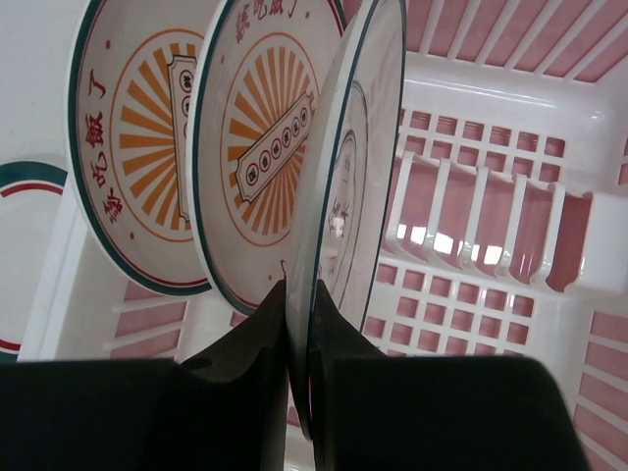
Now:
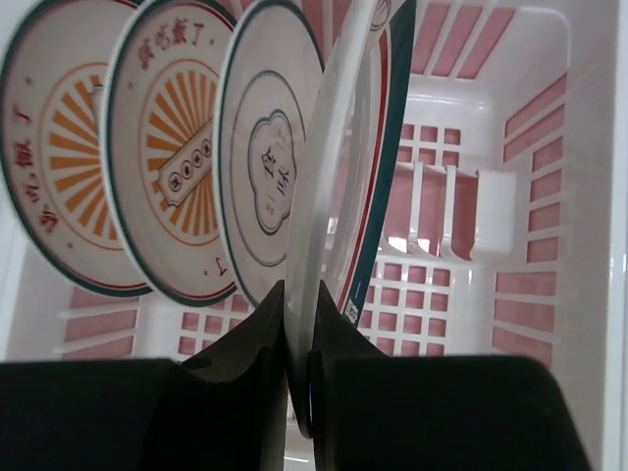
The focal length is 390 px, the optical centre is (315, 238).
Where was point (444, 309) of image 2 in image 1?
[523, 342]
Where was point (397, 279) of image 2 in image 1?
[473, 302]
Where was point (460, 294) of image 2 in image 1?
[543, 329]
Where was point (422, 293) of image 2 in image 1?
[499, 321]
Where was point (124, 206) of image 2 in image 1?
[203, 203]
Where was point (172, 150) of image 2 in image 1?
[253, 138]
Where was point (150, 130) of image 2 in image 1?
[234, 114]
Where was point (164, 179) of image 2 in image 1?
[242, 170]
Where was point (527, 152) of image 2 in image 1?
out of view
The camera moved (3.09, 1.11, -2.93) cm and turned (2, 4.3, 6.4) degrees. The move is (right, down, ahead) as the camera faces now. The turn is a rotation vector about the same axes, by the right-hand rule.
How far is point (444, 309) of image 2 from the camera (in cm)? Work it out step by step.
Match in image 1: (523, 342)
Lens distortion: small
Without the rotation = (523, 342) rotated by (-2, -4.3, -6.4) degrees = (499, 331)
Disparity in x = 499 - 444 = 55 px
Pixels from centre = 499 - 315 = 184 px
Depth = (focal length * move right - pixels from centre * move ahead) / disparity = (390 * 3.09 - 184 * (-2.93)) / 55 = (1205.1 - (-539.12)) / 55 = 1744.22 / 55 = 31.7 cm
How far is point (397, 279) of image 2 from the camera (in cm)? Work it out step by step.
Match in image 1: (473, 302)
Lens distortion: small
Without the rotation = (473, 302) rotated by (-2, -4.3, -6.4) degrees = (447, 298)
Disparity in x = 447 - 397 = 50 px
Pixels from centre = 447 - 315 = 132 px
Depth = (focal length * move right - pixels from centre * move ahead) / disparity = (390 * 3.09 - 132 * (-2.93)) / 50 = (1205.1 - (-386.76)) / 50 = 1591.86 / 50 = 31.8 cm
